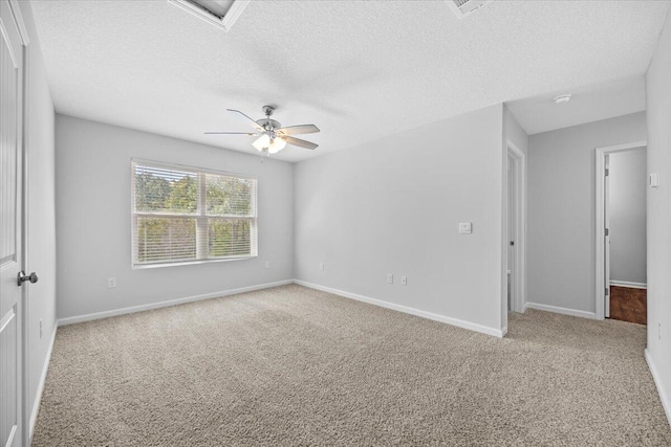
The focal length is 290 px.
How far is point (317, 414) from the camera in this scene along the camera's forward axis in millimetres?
1783

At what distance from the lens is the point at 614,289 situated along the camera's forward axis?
498 centimetres

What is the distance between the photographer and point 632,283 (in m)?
5.18

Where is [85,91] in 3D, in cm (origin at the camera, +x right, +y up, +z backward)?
(-238, 126, -275)

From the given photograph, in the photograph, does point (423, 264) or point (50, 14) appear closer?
point (50, 14)

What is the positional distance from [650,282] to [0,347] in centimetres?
407

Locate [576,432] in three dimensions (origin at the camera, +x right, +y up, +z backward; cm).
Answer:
(136, -118, -163)

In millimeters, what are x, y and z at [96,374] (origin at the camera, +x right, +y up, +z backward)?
(-1854, -1173, -2246)

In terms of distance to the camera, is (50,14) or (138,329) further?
(138,329)

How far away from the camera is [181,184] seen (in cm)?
426

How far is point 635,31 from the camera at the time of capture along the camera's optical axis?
189 centimetres

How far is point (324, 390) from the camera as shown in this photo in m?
2.03

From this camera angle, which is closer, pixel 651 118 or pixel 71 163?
pixel 651 118

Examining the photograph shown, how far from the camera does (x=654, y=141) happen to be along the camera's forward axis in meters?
2.18

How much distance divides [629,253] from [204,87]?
7.21m

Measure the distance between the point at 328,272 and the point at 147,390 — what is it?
3.19 metres

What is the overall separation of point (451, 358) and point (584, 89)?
275 cm

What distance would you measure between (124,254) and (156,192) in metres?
0.93

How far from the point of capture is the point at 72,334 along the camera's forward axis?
3029 millimetres

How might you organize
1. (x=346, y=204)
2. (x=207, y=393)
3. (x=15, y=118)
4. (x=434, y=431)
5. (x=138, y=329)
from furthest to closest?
(x=346, y=204)
(x=138, y=329)
(x=207, y=393)
(x=434, y=431)
(x=15, y=118)

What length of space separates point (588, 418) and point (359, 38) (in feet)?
9.22

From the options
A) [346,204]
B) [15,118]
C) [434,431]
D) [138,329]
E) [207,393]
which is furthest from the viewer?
[346,204]

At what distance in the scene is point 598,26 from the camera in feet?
6.03
